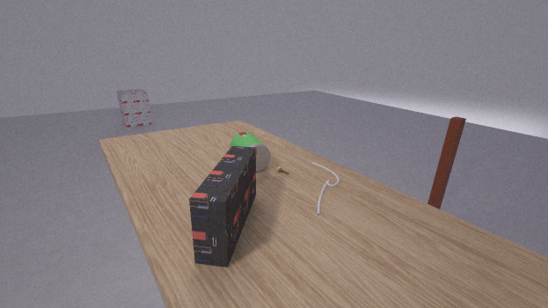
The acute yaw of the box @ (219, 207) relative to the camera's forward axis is 7°.
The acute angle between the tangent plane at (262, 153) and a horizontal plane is 89°.
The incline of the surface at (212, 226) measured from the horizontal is 90°.
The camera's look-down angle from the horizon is 21°.
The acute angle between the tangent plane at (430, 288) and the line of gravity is 90°.
